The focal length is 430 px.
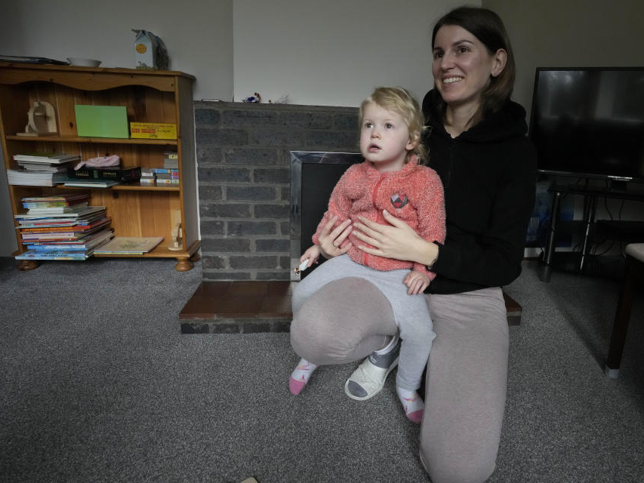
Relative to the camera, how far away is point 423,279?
110cm

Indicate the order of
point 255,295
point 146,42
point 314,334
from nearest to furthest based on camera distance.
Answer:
point 314,334 < point 255,295 < point 146,42

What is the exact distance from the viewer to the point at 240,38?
2.13 meters

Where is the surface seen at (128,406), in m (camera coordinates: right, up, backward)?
(-0.58, -0.49, -1.27)

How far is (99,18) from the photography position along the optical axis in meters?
2.39

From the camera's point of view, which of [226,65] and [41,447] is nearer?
[41,447]

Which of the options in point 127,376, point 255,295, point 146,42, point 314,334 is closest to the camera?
point 314,334

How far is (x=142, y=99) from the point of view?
2530 millimetres

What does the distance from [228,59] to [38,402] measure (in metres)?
1.98

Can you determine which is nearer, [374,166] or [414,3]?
[374,166]

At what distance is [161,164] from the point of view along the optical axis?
8.68 feet

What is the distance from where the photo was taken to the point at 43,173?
7.59 feet

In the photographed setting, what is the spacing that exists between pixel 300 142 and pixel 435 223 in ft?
3.26

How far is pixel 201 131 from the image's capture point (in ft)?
6.24

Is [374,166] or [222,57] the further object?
[222,57]

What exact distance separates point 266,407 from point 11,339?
3.60ft

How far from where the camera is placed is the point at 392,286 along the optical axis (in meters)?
1.13

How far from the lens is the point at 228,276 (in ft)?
6.74

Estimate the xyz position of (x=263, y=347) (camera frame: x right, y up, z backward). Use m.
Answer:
(-0.22, -0.41, -1.63)

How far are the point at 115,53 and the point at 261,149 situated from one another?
4.05 feet

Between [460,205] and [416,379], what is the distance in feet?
1.65

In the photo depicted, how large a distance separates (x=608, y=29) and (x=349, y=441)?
279 centimetres

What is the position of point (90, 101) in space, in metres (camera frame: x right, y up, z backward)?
(-1.37, 0.83, -2.52)
